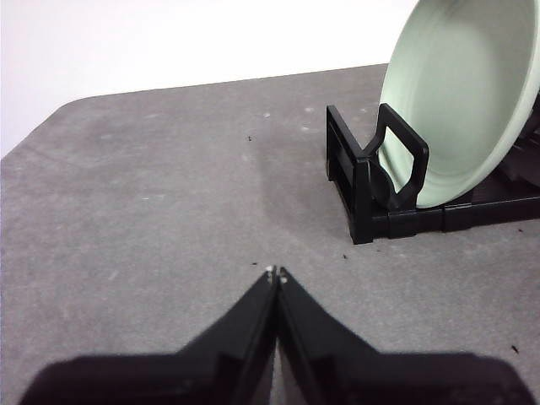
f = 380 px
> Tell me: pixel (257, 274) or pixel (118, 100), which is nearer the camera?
pixel (257, 274)
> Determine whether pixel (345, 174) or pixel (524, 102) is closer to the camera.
pixel (524, 102)
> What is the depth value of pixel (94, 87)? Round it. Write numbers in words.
seventy-four centimetres
